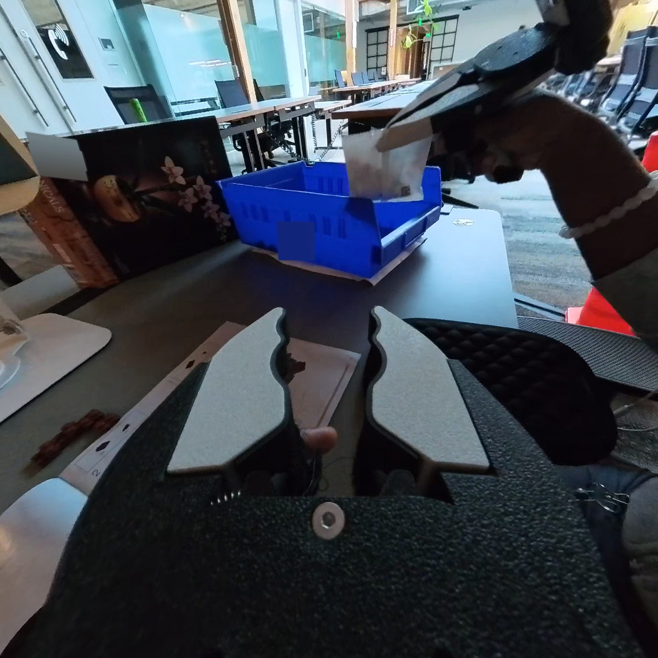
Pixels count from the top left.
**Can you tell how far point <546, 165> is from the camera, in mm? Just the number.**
266

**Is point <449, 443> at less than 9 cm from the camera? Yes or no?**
yes

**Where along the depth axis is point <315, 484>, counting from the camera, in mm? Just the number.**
191

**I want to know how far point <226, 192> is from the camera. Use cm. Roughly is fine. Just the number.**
43

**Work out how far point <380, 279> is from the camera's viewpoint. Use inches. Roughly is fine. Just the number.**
15

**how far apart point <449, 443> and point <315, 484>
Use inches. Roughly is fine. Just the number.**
6

